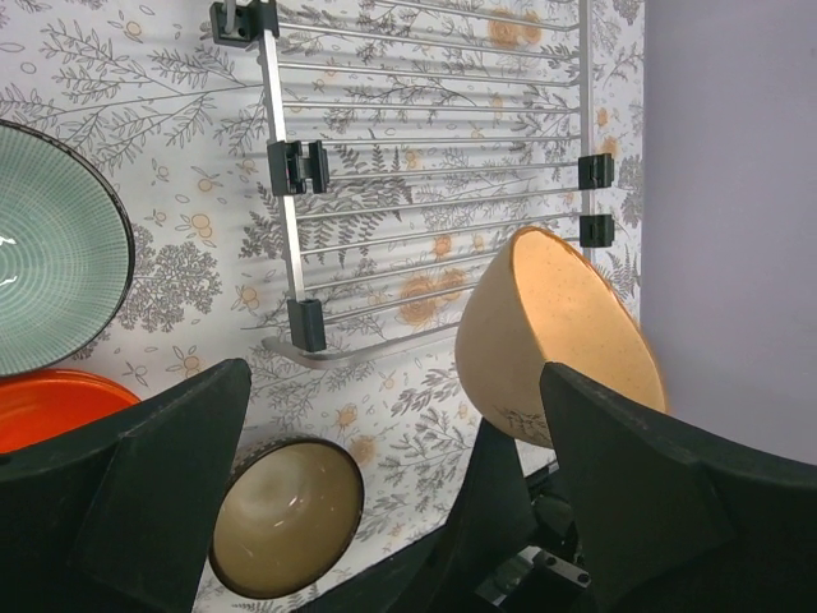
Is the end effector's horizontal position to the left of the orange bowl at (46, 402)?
Nope
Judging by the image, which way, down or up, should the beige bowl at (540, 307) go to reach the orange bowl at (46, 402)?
Down
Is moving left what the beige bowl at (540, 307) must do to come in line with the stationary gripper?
Yep
